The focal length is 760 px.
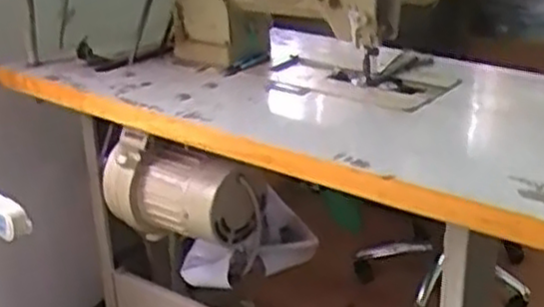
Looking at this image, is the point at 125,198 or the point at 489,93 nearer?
the point at 125,198

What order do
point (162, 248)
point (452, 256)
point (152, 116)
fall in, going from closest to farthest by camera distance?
point (452, 256) → point (152, 116) → point (162, 248)

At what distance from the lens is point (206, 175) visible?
1.188 meters

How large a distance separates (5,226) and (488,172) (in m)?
0.877

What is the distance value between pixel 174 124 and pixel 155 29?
0.603 metres

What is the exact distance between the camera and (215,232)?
1.238 meters

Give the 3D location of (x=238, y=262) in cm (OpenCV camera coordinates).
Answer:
(-5.8, 18.9, 132.4)

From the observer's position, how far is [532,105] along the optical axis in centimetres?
134.6

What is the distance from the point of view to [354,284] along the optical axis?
1.781 metres

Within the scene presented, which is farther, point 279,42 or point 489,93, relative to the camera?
point 279,42

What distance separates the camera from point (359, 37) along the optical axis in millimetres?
1150

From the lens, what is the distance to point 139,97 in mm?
1215

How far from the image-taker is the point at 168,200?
47.81 inches

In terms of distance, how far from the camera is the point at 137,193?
1.251 metres

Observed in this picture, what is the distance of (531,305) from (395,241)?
352 mm

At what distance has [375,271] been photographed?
1846mm

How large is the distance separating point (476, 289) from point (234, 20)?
0.679m

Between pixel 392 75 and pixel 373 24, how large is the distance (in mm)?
137

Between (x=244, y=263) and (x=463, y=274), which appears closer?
(x=463, y=274)

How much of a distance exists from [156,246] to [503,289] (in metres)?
0.772

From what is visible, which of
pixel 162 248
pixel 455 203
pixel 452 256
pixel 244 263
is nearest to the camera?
pixel 455 203

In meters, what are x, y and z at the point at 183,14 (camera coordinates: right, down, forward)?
(-0.157, -0.246, 1.348)

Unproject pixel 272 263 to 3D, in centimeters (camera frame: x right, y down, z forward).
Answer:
(0.0, 20.2, 140.0)
